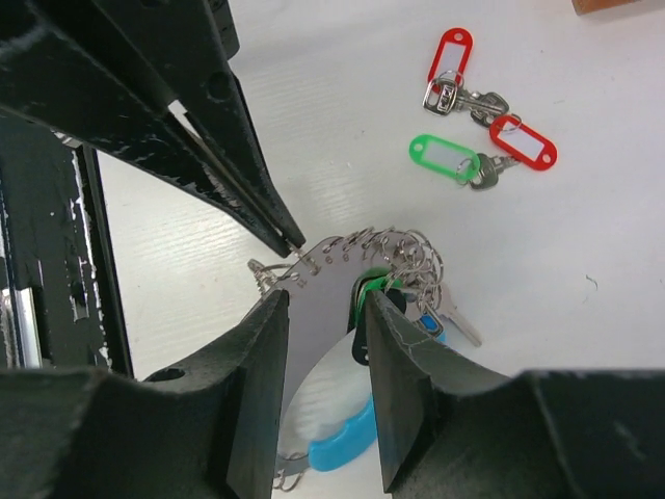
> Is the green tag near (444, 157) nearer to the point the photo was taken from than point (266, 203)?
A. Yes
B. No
B. No
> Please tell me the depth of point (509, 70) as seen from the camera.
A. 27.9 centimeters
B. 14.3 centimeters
A. 27.9 centimeters
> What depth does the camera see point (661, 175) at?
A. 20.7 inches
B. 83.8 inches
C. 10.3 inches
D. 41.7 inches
C. 10.3 inches
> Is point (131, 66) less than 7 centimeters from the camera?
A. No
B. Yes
A. No
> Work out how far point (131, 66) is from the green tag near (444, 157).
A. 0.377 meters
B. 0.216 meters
B. 0.216 meters
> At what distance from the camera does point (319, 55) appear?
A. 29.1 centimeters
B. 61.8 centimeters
A. 29.1 centimeters
